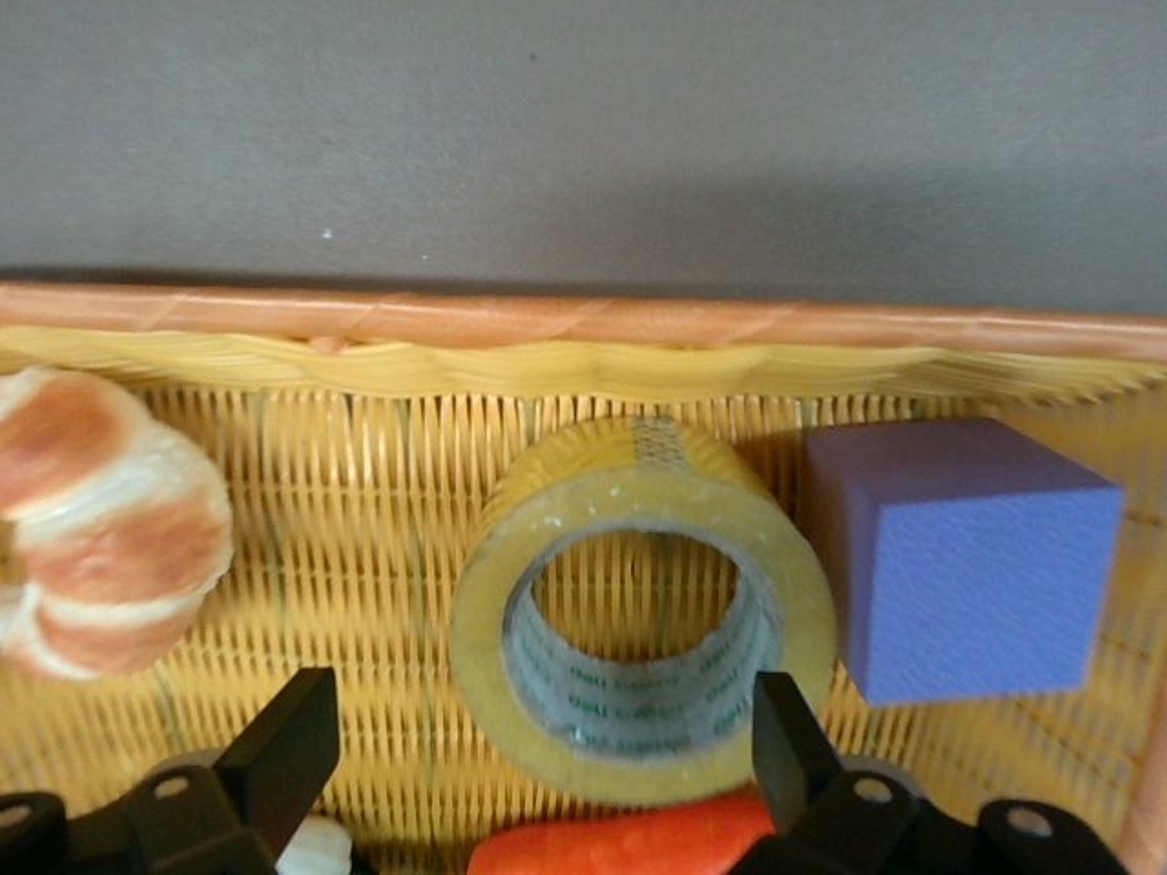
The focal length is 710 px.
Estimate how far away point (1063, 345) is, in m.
0.17
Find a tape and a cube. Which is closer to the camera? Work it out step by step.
Tape: pixel (637, 611), depth ≈ 25.5 cm
Cube: pixel (960, 555), depth ≈ 17.6 cm
Depths: 17.6 < 25.5
Closer to the camera: cube
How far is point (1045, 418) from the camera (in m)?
0.21
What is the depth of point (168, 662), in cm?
25.6
